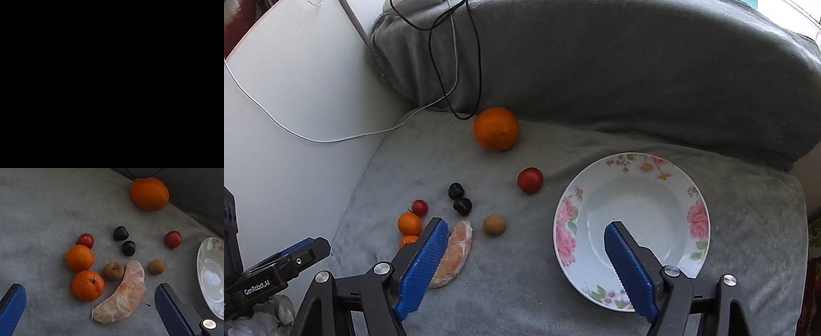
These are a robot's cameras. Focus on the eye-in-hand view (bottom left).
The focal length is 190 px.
Edge to edge, how wide is the small orange mandarins at (80,257)?
38 millimetres.
Compute the depth of the small orange mandarins at (80,257) in camera coordinates.
239 millimetres.
what depth is the peeled pale-orange citrus segment at (121,298) at
237 millimetres.
